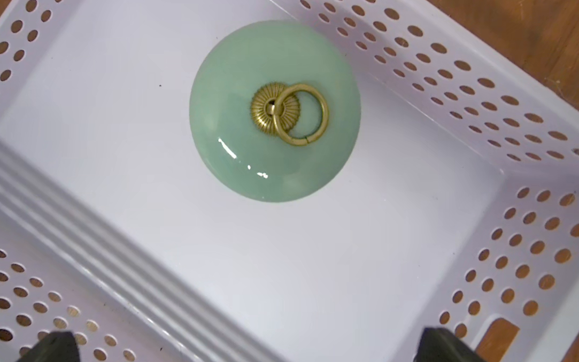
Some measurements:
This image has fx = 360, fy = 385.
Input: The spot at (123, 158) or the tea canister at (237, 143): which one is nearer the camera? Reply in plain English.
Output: Comparing the spot at (123, 158) with the tea canister at (237, 143), the nearer to the camera is the tea canister at (237, 143).
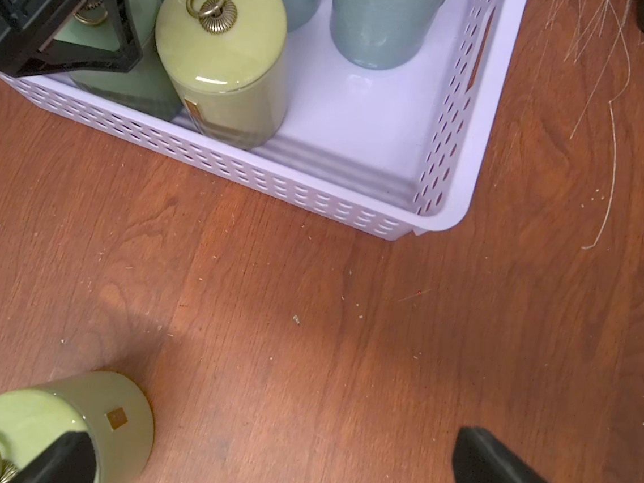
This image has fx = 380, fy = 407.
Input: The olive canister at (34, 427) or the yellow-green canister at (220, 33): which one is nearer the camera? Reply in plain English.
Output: Comparing the olive canister at (34, 427) with the yellow-green canister at (220, 33), the nearer to the camera is the olive canister.
